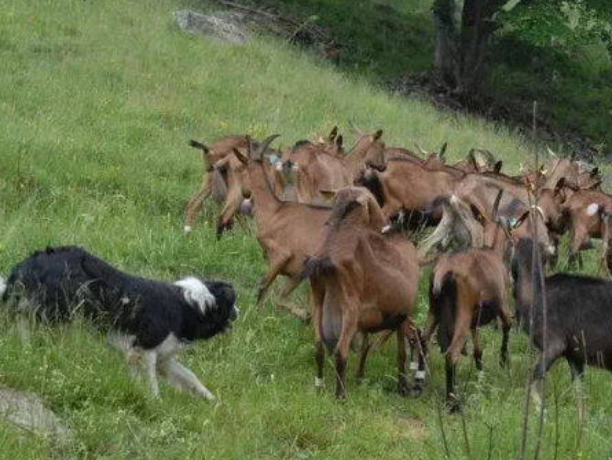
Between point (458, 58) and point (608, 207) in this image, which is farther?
point (458, 58)

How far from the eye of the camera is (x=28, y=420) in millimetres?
5938

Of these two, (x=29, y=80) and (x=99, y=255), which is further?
(x=29, y=80)

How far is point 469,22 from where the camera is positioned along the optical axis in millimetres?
26052

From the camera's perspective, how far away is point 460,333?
7.58 metres

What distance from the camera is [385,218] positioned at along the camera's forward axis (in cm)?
1060

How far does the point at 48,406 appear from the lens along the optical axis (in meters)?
6.28

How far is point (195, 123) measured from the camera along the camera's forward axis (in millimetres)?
15016

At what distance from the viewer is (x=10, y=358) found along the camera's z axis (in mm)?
6385

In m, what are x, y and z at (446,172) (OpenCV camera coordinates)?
(1.33, -0.54, 11.25)

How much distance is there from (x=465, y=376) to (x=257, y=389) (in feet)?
5.86

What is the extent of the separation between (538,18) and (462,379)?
16.2 m

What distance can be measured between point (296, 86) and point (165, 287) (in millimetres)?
11795

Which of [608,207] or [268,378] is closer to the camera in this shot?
[268,378]

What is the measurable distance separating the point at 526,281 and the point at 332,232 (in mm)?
1417

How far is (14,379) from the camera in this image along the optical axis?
633 cm

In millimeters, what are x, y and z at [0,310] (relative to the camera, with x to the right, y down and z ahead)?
(-1674, 441, 6862)

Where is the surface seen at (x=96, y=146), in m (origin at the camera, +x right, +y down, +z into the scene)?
(-2.15, -0.87, 12.66)

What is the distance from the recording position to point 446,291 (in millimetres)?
7688

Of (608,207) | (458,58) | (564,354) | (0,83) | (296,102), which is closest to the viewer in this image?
(564,354)

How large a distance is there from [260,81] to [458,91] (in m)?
8.13

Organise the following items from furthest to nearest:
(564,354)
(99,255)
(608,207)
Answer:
(608,207) → (99,255) → (564,354)

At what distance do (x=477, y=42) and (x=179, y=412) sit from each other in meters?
20.4
